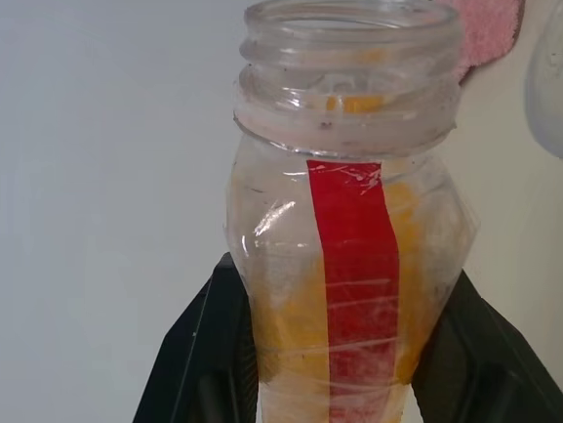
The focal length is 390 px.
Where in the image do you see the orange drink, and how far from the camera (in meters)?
(292, 343), 0.066 meters

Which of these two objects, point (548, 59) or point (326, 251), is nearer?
point (326, 251)

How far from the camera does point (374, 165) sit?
0.213ft

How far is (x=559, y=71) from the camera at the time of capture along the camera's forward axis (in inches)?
12.58

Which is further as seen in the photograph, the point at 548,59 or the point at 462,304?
the point at 548,59

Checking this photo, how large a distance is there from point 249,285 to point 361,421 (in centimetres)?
3.6

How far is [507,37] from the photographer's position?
0.397m

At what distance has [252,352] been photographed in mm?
69

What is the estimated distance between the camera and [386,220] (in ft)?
0.206

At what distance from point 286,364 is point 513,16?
1.535ft

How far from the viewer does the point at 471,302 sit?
0.213 feet

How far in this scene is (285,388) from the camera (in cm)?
7.2

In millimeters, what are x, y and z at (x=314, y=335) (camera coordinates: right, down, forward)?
(6, 21, 64)

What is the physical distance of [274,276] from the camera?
0.206 ft

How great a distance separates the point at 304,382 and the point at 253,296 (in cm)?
1.9

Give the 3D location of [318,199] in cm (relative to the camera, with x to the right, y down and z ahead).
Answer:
(0.6, -0.2, 6.6)
